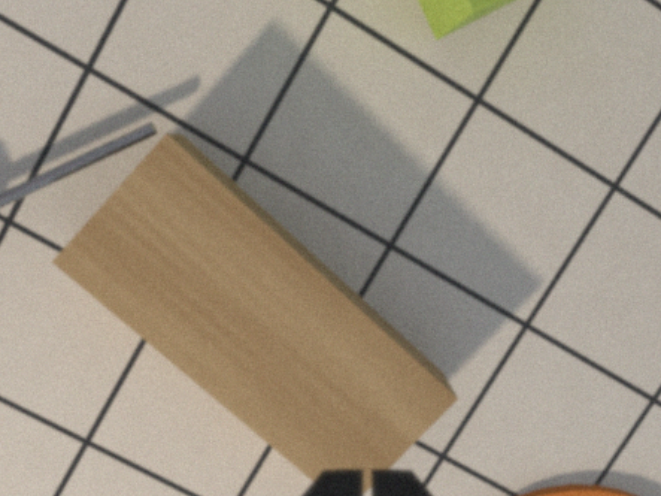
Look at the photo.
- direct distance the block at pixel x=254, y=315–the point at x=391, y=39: 7.9 cm
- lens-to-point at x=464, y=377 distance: 20.9 cm
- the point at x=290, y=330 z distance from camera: 18.4 cm
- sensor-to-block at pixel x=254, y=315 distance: 18.3 cm
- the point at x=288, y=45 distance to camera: 19.5 cm
